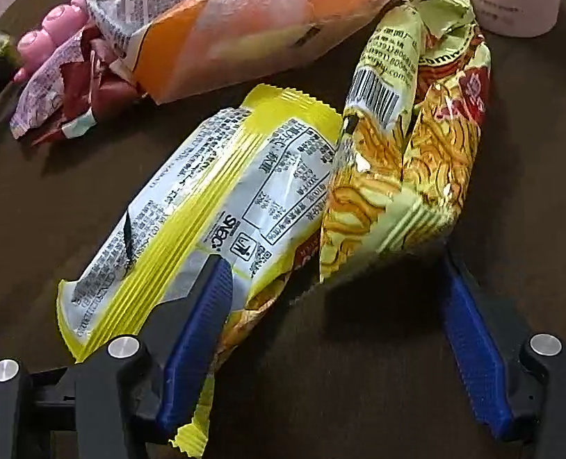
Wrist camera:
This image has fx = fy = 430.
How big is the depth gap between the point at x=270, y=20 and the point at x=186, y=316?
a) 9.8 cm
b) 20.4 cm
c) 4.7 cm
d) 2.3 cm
c

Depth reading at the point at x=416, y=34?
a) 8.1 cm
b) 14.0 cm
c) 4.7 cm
b

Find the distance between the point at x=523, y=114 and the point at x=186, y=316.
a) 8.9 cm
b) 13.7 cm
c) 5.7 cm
b

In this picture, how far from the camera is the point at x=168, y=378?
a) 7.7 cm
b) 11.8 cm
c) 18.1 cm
a

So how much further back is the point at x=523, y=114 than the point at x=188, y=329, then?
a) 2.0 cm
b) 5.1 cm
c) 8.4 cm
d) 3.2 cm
b

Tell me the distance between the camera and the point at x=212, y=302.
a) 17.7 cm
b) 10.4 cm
b

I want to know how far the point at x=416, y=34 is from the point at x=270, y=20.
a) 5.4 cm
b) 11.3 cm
a

